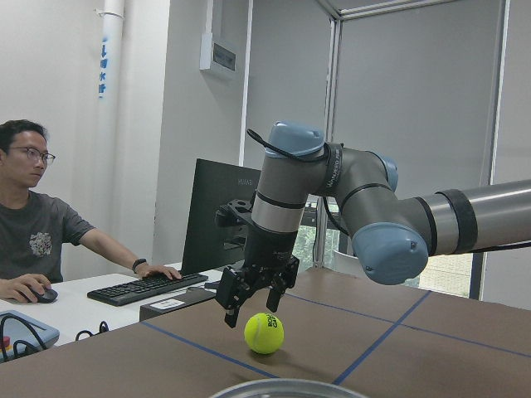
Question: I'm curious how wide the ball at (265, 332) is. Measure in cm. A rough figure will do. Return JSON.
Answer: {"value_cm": 7}

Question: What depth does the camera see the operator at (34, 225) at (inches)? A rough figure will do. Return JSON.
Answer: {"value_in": 57}

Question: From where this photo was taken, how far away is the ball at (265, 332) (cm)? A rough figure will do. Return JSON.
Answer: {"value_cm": 65}

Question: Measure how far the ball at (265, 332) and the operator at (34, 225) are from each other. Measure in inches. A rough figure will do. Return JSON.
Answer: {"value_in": 47}

